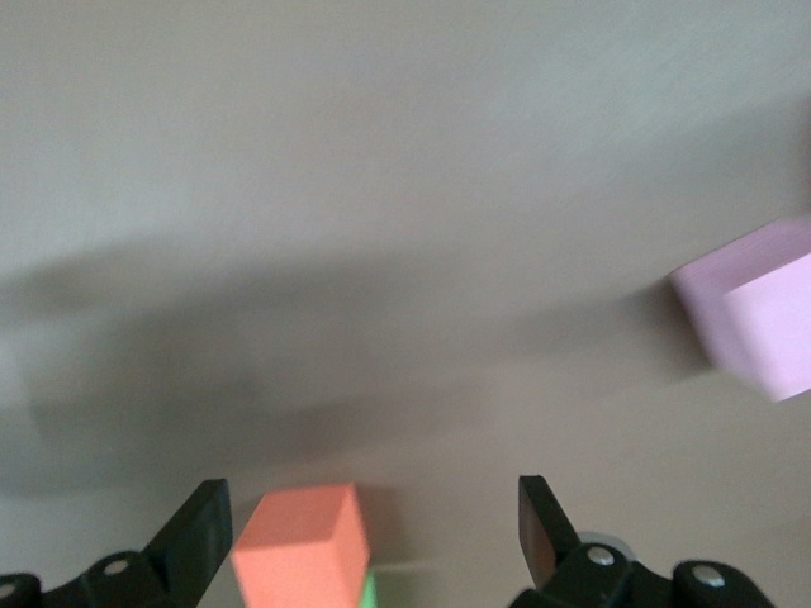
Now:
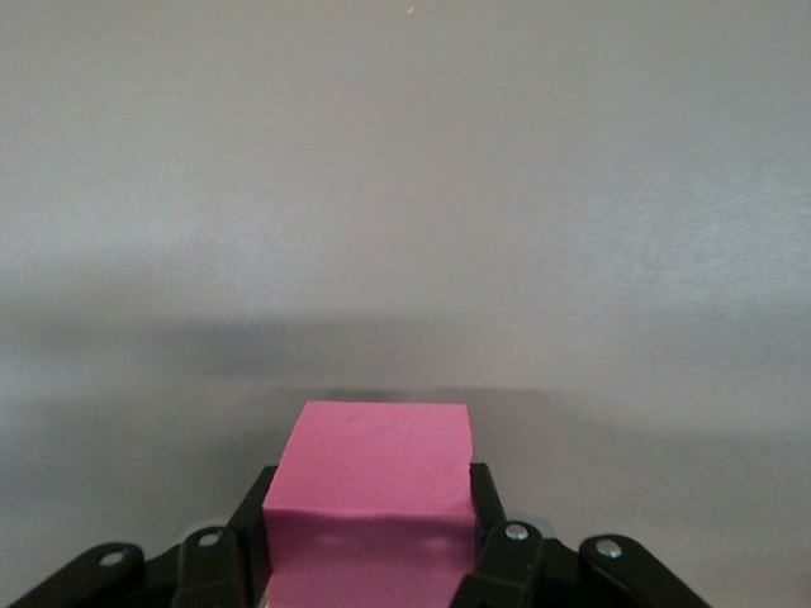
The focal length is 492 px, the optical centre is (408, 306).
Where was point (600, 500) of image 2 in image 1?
[460, 286]
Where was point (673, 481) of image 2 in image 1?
[511, 256]
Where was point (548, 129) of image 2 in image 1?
out of view
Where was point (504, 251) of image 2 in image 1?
[336, 99]
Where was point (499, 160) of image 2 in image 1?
[311, 17]
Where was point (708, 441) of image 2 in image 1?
[530, 217]
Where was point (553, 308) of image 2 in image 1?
[387, 139]
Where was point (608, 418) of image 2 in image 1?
[451, 219]
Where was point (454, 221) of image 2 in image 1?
[287, 83]
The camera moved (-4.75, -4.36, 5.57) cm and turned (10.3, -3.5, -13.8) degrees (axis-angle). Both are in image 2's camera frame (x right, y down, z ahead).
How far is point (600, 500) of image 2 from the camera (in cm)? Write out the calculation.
Same point in image 1: (460, 286)
Lens distortion: small
Without the rotation = (460, 286) rotated by (-10.3, 3.5, 13.8) degrees = (484, 391)
Disparity in x = 484 − 600 = -116 px
Pixels from centre = 484 − 408 = 76 px
Depth = (focal length × move right − pixels from centre × move ahead) ÷ disparity = (492 × (-4.75) − 76 × 5.57) ÷ (-116) = (-2337 − 423.32) ÷ (-116) = -2760.32 ÷ (-116) = 23.8 cm
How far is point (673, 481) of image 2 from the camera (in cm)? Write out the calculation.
Same point in image 1: (511, 256)
Lens distortion: small
Without the rotation = (511, 256) rotated by (-10.3, 3.5, 13.8) degrees = (541, 374)
Disparity in x = 541 − 673 = -132 px
Pixels from centre = 541 − 408 = 133 px
Depth = (focal length × move right − pixels from centre × move ahead) ÷ disparity = (492 × (-4.75) − 133 × 5.57) ÷ (-132) = (-2337 − 740.81) ÷ (-132) = -3077.81 ÷ (-132) = 23.3 cm
